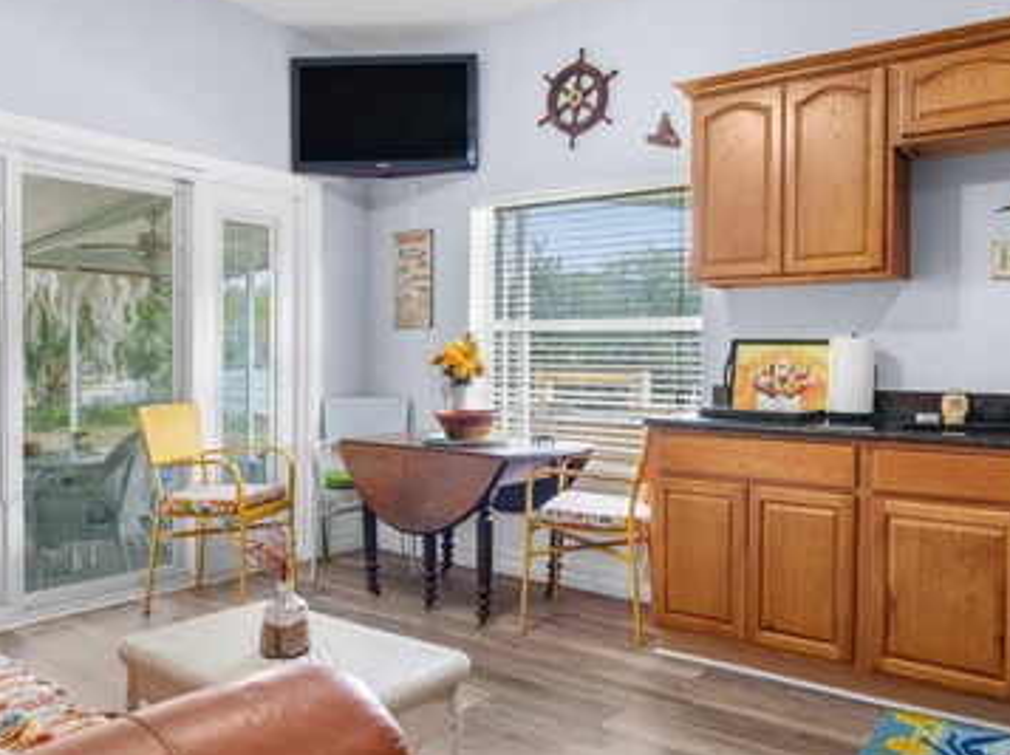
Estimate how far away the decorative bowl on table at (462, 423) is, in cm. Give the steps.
Opposite edges: (436, 420), (496, 420)
Physical size ~ 27.4 cm
Size in pixels = 496 - 436 = 60 px
Focal length ~ 880 px
Distance from the camera = focal length * physical size / size in pixels = 880 * 27.4 / 60 = 401.9 cm
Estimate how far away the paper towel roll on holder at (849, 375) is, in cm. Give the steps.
Opposite edges: (854, 333), (852, 416)
Physical size ~ 30.8 cm
Size in pixels = sqrt((854 - 852)**2 + (416 - 333)**2) = 83 px
Distance from the camera = focal length * physical size / size in pixels = 880 * 30.8 / 83 = 326.6 cm
